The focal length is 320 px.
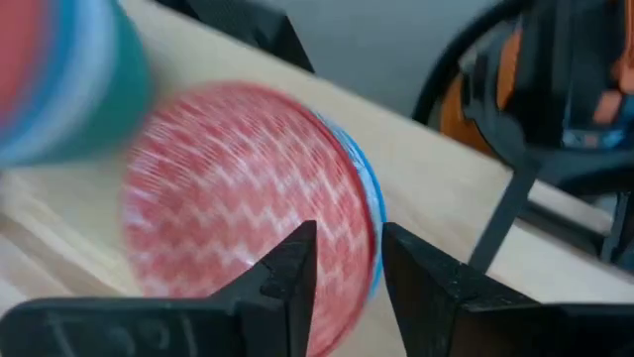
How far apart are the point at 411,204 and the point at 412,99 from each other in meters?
1.08

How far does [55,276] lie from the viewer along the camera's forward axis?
0.43 meters

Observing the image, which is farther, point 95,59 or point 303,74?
point 303,74

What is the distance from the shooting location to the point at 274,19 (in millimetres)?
744

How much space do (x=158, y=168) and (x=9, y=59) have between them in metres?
0.08

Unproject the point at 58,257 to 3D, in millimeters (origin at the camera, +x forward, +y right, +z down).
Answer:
(437, -362, 105)

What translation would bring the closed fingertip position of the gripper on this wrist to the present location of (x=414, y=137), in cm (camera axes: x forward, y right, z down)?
(11.9, 5.6, -5.0)

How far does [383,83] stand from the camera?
1247mm

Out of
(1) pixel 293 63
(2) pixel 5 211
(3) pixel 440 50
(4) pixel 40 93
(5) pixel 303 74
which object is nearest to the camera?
(4) pixel 40 93

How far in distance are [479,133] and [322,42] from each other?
2.681ft

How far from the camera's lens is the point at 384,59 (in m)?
1.26

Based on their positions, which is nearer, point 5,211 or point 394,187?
point 394,187

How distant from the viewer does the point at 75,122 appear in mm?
195

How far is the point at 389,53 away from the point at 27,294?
1.26m

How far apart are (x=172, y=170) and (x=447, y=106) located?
36.92 inches

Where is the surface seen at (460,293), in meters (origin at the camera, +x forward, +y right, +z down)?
(0.061, 0.026, 0.021)

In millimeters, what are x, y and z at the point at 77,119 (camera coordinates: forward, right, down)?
(194, -149, -38)

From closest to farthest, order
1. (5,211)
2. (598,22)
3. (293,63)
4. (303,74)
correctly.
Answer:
(303,74) → (5,211) → (598,22) → (293,63)

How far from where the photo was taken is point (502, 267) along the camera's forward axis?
0.34m

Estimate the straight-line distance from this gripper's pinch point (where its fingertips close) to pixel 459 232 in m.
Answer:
0.13

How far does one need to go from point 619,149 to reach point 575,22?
28.2 cm

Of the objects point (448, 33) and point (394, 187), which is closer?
point (394, 187)

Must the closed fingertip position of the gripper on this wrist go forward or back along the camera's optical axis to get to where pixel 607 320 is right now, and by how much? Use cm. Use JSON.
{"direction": "back", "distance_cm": 7.5}

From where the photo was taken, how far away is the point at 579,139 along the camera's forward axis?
2.165 ft

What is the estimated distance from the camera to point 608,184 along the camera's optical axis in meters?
0.34

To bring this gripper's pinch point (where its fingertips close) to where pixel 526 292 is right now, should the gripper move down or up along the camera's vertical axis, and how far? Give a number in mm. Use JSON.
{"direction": "down", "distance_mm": 97}

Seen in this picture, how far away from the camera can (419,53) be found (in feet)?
4.08
